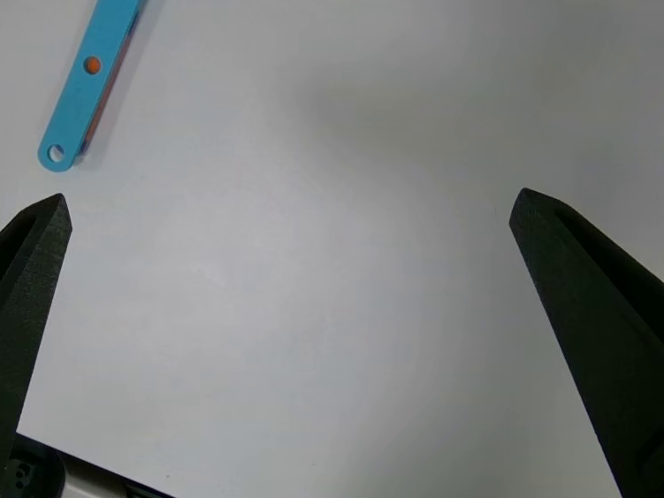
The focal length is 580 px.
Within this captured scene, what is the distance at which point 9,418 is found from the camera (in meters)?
0.091

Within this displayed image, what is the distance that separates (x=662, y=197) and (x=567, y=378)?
10.1 cm

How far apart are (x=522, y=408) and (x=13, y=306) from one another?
0.939 ft

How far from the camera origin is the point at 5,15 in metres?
0.287

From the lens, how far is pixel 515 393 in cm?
32.1

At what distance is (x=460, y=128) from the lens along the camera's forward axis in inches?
11.75

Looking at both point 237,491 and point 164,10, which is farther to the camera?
point 237,491

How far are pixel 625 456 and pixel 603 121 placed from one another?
9.34 inches

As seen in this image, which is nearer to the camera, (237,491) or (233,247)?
(233,247)

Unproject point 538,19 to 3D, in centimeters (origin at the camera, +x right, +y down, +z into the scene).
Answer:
(9.8, -11.1, 29.0)

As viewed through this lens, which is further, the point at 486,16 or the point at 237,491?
the point at 237,491

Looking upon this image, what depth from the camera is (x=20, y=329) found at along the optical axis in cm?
9.6

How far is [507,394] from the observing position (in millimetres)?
321

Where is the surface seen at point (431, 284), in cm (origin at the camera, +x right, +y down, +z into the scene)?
(5.1, 1.8, 31.2)

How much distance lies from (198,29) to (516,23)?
15.7cm

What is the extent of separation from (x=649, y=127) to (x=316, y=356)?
7.85 inches

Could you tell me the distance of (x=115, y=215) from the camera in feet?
1.005

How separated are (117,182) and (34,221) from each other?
203mm

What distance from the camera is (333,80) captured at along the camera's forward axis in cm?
29.4

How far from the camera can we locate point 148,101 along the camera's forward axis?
295 millimetres

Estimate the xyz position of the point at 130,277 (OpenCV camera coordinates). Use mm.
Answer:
(-113, 16, 312)
